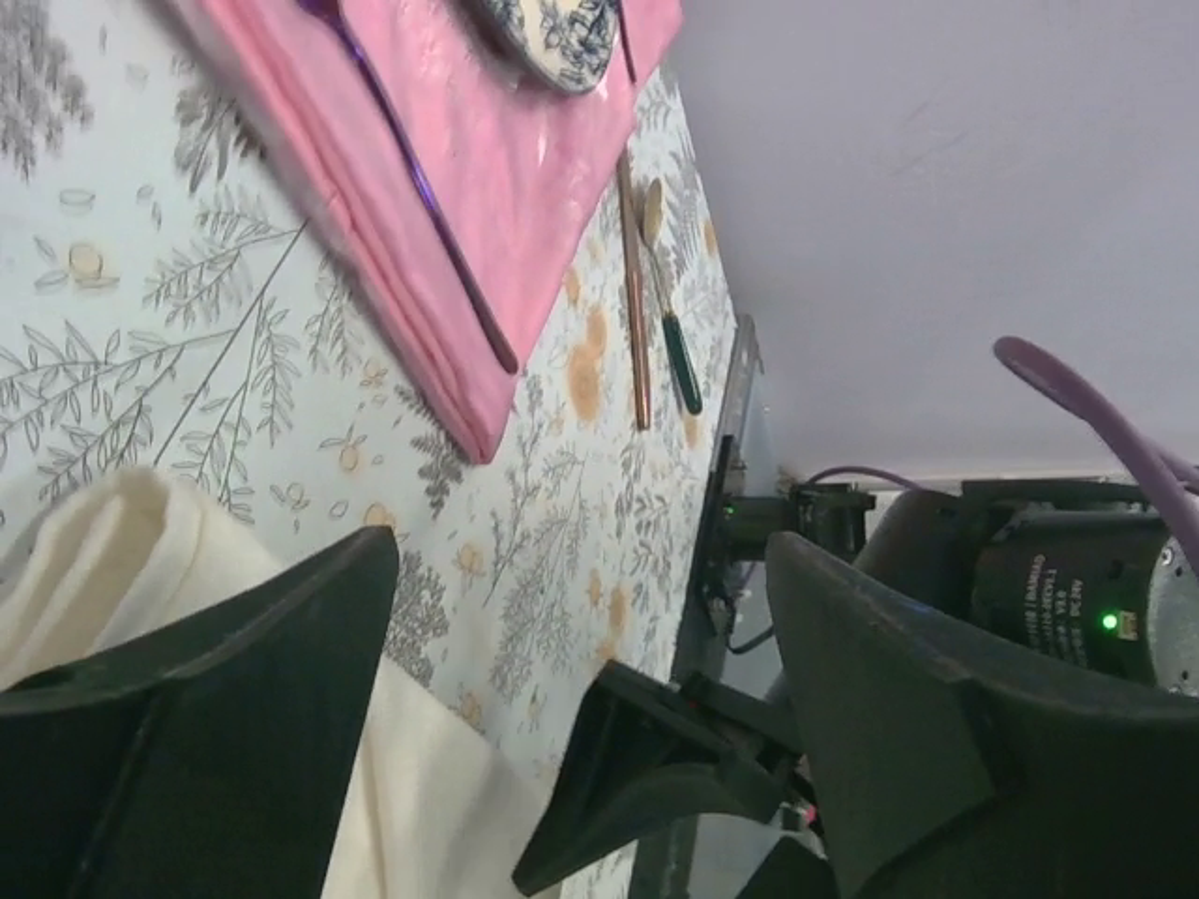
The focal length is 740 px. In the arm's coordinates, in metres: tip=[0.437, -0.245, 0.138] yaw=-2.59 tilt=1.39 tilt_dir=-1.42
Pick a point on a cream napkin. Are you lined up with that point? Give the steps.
Cream napkin: at (139, 551)
Where the gripper would land if lowered vertically: (212, 566)
Gap right in the image ≈ -0.034 m
Gap up in the image ≈ -0.002 m
Image right, in the arm's axes = (cos(yaw), sin(yaw)) = (cos(-2.59), sin(-2.59)) = (-0.852, -0.524)
Image up, in the arm's axes = (-sin(yaw), cos(yaw)) = (0.524, -0.852)
Move = gap right × image right + gap up × image up = -0.034 × (-0.852, -0.524) + (-0.002) × (0.524, -0.852) = (0.028, 0.020) m
New position = tip + move = (0.437, -0.245) + (0.028, 0.020) = (0.465, -0.225) m
Length of the move = √(0.028² + 0.020²) = 0.034 m
Lined up (within 0.02 m)? 0.034 ≥ 0.02, so no
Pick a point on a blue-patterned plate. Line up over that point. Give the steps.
Blue-patterned plate: at (564, 38)
Where the gripper would land if lowered vertically: (212, 566)
Gap right in the image ≈ 0.152 m
Gap up in the image ≈ 0.297 m
Image right, in the arm's axes = (cos(yaw), sin(yaw)) = (cos(-2.59), sin(-2.59)) = (-0.852, -0.524)
Image up, in the arm's axes = (-sin(yaw), cos(yaw)) = (0.524, -0.852)
Move = gap right × image right + gap up × image up = 0.152 × (-0.852, -0.524) + 0.297 × (0.524, -0.852) = (0.026, -0.333) m
New position = tip + move = (0.437, -0.245) + (0.026, -0.333) = (0.463, -0.578) m
Length of the move = √(0.026² + (-0.333)²) = 0.334 m
Lined up before moving (within 0.02 m)? 0.334 ≥ 0.02, so no
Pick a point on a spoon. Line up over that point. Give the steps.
Spoon: at (651, 214)
Where the gripper would land if lowered vertically: (212, 566)
Gap right in the image ≈ 0.325 m
Gap up in the image ≈ 0.293 m
Image right, in the arm's axes = (cos(yaw), sin(yaw)) = (cos(-2.59), sin(-2.59)) = (-0.852, -0.524)
Image up, in the arm's axes = (-sin(yaw), cos(yaw)) = (0.524, -0.852)
Move = gap right × image right + gap up × image up = 0.325 × (-0.852, -0.524) + 0.293 × (0.524, -0.852) = (-0.123, -0.420) m
New position = tip + move = (0.437, -0.245) + (-0.123, -0.420) = (0.314, -0.665) m
Length of the move = √((-0.123)² + (-0.420)²) = 0.438 m
Lined up before moving (within 0.02 m)? 0.438 ≥ 0.02, so no
